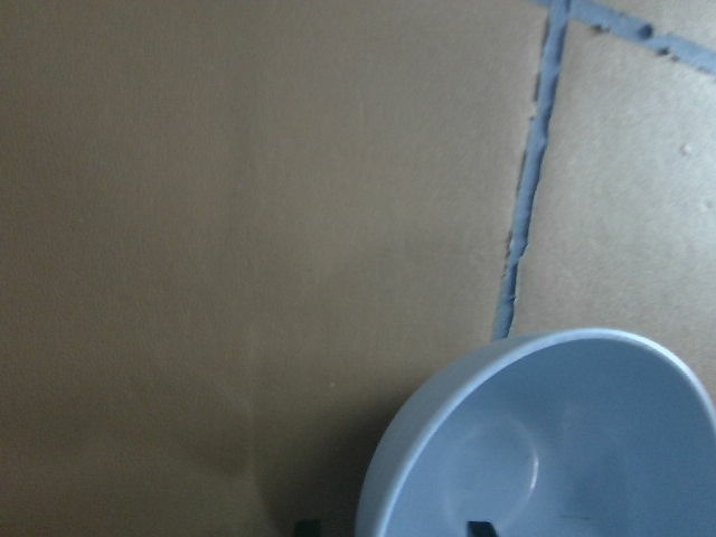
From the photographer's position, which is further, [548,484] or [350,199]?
[548,484]

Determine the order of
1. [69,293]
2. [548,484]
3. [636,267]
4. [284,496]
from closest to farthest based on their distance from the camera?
[69,293] < [284,496] < [548,484] < [636,267]

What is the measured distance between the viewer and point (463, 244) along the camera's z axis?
20.3 cm

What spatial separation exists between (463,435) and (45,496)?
0.14 metres

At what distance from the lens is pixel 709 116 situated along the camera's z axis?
9.48 inches

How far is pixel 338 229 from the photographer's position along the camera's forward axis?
0.613ft

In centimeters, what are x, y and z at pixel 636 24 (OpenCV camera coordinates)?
(12.0, -10.7, 22.4)

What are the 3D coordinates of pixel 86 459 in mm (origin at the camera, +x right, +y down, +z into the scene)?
(-86, 59, 164)

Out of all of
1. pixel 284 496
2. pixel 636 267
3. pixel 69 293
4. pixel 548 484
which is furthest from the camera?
pixel 636 267

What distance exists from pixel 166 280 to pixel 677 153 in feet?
0.74

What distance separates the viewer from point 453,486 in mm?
198

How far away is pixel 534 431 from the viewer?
204mm

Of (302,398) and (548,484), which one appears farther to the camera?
(548,484)

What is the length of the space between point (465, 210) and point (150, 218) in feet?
0.38

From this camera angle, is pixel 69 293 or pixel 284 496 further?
pixel 284 496

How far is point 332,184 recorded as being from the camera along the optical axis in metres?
0.18

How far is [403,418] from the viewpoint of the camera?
0.17 metres

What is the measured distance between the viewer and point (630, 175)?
0.23 m

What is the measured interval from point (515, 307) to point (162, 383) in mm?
136

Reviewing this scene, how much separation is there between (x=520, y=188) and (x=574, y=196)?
27 mm

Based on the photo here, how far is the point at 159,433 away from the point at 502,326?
0.439ft

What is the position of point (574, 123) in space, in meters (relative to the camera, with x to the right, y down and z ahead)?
(0.090, -0.062, 0.217)

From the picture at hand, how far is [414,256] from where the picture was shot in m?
0.20
